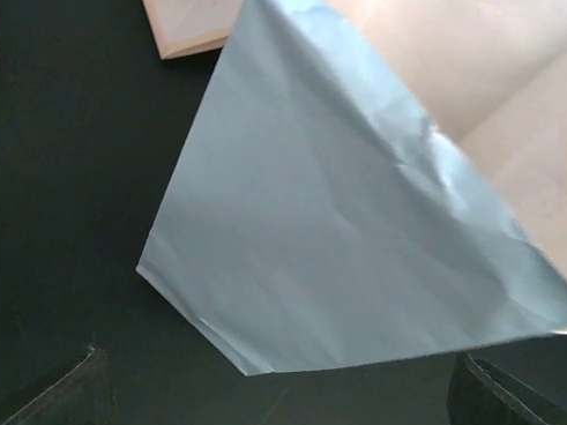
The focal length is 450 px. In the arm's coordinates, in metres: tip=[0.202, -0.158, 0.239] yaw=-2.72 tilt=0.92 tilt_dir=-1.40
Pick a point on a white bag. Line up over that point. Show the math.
White bag: pixel (330, 232)
Spot straight below the gripper: (176, 414)
Gap right in the image ≈ 0.023 m
Gap up in the image ≈ 0.047 m
Image right, in the arm's axes = (cos(yaw), sin(yaw)) = (cos(-2.72), sin(-2.72)) = (-0.912, -0.409)
Image up, in the arm's axes = (-sin(yaw), cos(yaw)) = (0.409, -0.912)
Move = gap right × image right + gap up × image up = 0.023 × (-0.912, -0.409) + 0.047 × (0.409, -0.912) = (-0.002, -0.052) m
Goal = tip + move = (0.202, -0.158) + (-0.002, -0.052) = (0.200, -0.210) m
Length of the move = √((-0.002)² + (-0.052)²) = 0.052 m
Lined up already (within 0.02 m)? 0.052 ≥ 0.02, so no
